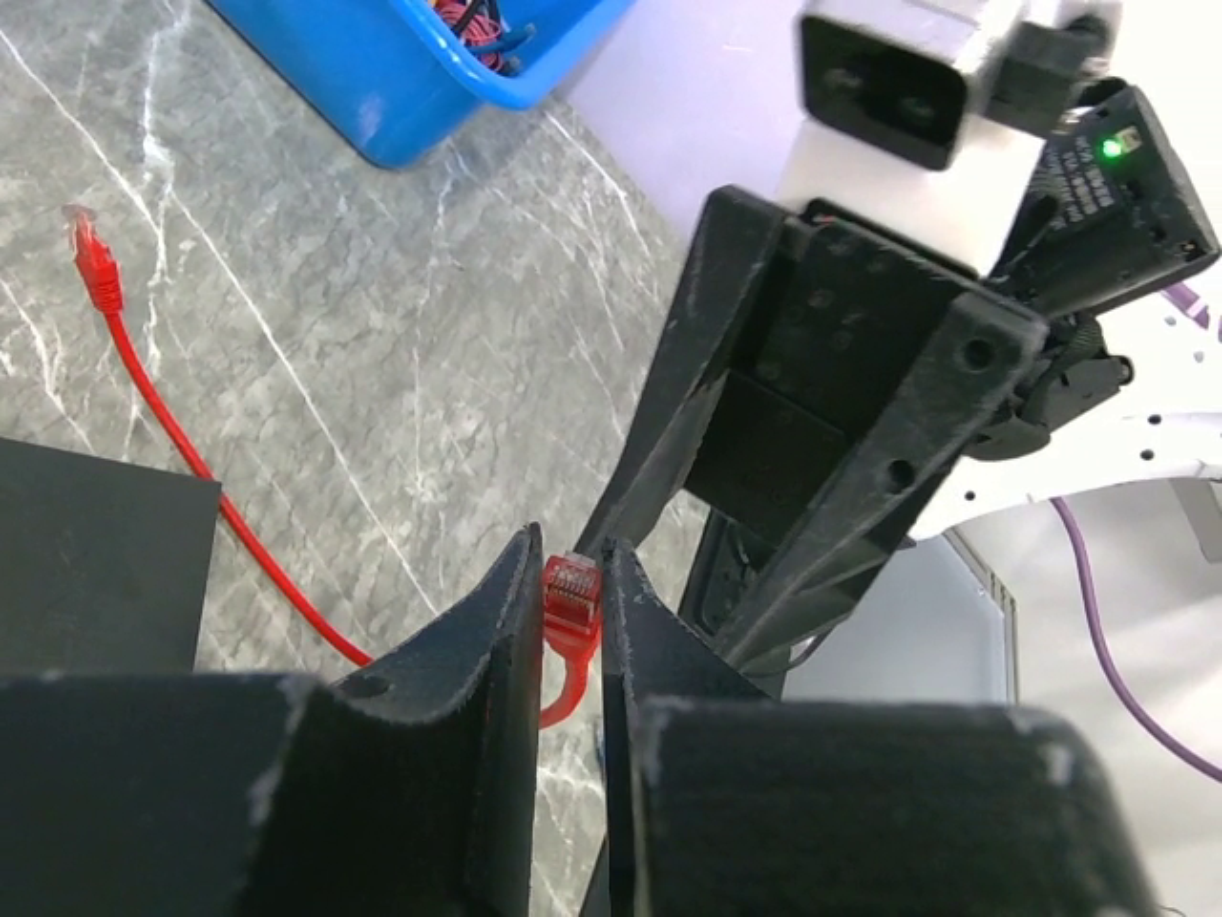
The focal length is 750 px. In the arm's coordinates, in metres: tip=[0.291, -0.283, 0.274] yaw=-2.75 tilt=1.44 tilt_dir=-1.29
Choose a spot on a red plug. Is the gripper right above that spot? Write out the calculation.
Red plug: at (575, 606)
Where the gripper would land: (200, 723)
Offset right in the picture ≈ 0.006 m
Offset up in the picture ≈ -0.008 m, after correcting for the viewing angle (in raw pixels, the point is above the landing spot)
Picture right, in the arm's axes = (cos(yaw), sin(yaw)) = (cos(-2.75), sin(-2.75)) = (-0.924, -0.382)
Picture up, in the arm's axes = (-sin(yaw), cos(yaw)) = (0.382, -0.924)
Move = offset right × picture right + offset up × picture up = 0.006 × (-0.924, -0.382) + (-0.008) × (0.382, -0.924) = (-0.009, 0.005) m
Target = tip + move = (0.291, -0.283) + (-0.009, 0.005) = (0.282, -0.278) m
Distance to move = √((-0.009)² + 0.005²) = 0.010 m
Lined up (within 0.02 m)? 0.010 < 0.02, so yes
